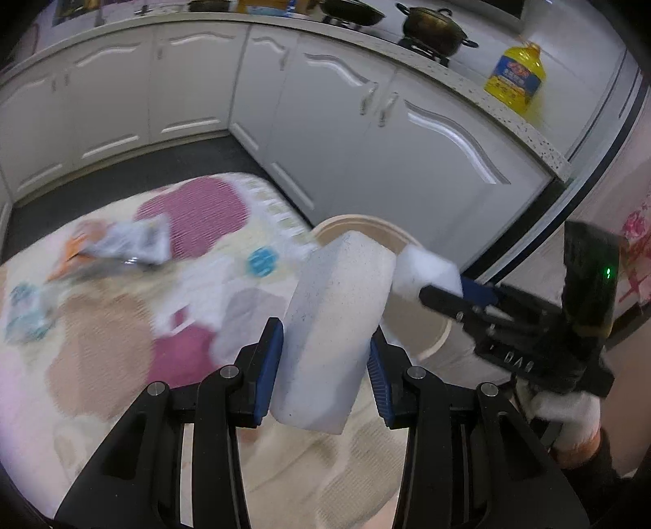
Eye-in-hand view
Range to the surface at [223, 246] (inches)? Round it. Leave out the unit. 9
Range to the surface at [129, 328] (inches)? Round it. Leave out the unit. 6
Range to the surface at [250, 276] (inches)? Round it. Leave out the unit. 9
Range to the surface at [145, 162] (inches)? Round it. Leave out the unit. 37
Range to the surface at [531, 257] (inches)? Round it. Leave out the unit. 14
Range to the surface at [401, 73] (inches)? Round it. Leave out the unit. 18
